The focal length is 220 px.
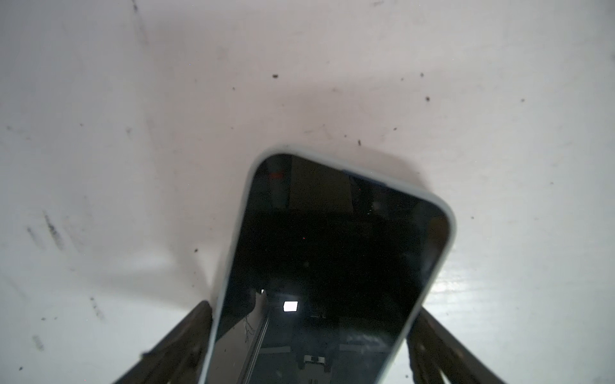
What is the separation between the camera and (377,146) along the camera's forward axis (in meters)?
0.07

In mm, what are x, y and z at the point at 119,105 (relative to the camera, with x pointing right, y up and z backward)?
(-63, 26, -73)

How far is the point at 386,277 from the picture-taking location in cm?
7.3

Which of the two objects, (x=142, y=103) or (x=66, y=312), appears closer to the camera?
(x=142, y=103)

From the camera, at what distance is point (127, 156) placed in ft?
0.25

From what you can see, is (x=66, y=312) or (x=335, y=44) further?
(x=66, y=312)

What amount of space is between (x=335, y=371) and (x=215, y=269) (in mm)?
60

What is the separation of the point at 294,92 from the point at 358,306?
7.2cm

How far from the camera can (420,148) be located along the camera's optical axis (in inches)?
2.83

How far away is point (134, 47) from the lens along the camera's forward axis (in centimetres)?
6.8

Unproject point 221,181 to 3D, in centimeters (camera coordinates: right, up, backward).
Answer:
(-3.1, 0.2, -7.8)

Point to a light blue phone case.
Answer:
(447, 216)

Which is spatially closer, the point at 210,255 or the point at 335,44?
the point at 335,44

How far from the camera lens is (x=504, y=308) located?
87 mm

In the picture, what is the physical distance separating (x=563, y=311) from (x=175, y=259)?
15.6cm

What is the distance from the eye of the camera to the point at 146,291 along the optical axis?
3.59 inches

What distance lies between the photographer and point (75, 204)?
0.08 m

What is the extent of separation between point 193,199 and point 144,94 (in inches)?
1.42

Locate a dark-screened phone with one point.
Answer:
(332, 259)
